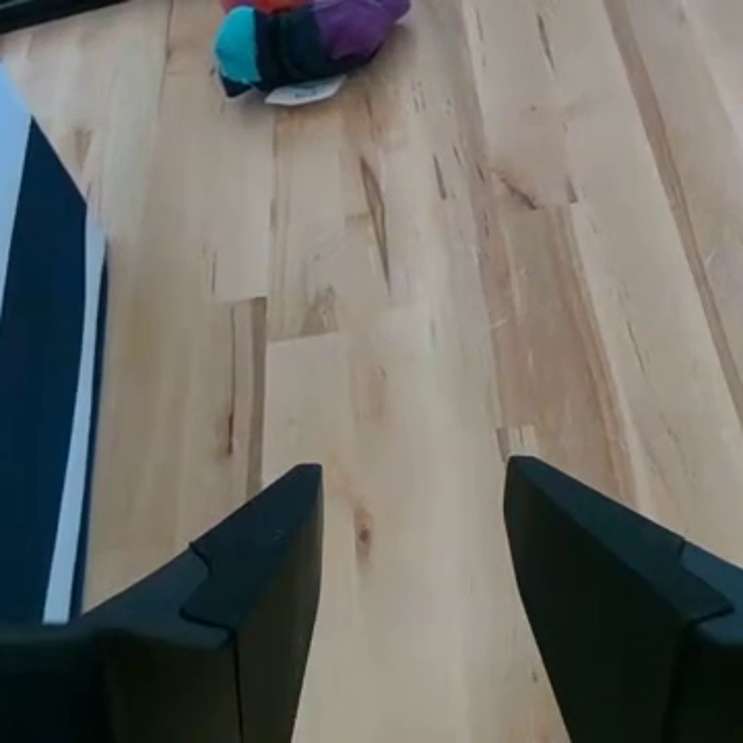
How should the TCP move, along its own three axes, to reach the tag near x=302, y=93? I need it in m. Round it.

Left 0.05 metres / up 0.08 metres / forward 0.40 metres.

